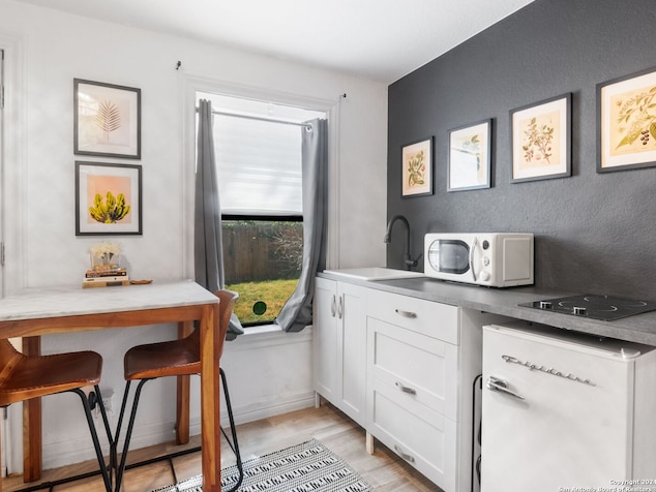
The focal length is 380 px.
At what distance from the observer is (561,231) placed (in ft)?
6.25

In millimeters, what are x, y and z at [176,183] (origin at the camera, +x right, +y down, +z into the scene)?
(-947, -391, 2385)

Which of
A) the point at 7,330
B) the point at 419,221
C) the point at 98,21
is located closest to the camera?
the point at 7,330

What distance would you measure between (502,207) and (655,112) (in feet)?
2.60

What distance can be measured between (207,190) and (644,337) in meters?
2.20

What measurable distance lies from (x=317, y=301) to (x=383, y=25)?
1.81m

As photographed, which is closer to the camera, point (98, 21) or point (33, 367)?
point (33, 367)

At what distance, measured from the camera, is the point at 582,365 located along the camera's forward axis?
1188 millimetres

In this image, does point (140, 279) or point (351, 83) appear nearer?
point (140, 279)

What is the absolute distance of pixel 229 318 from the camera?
1.83 metres

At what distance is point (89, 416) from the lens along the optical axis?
1.54 m

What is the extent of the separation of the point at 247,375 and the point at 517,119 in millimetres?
2287

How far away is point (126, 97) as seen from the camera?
2.24 m

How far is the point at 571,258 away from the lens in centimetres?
186

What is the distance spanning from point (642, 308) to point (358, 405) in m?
1.49

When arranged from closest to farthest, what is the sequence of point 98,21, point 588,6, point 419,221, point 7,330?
point 7,330, point 588,6, point 98,21, point 419,221

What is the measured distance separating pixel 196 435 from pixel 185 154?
178 cm

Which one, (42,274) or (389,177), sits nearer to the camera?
(42,274)

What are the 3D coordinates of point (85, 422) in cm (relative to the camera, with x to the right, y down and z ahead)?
(-137, 100, 216)

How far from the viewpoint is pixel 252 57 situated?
2.59 metres

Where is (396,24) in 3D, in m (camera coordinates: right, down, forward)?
(0.40, -1.29, 2.22)

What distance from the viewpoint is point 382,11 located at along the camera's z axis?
2.10 m

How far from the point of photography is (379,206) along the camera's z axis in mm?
3110
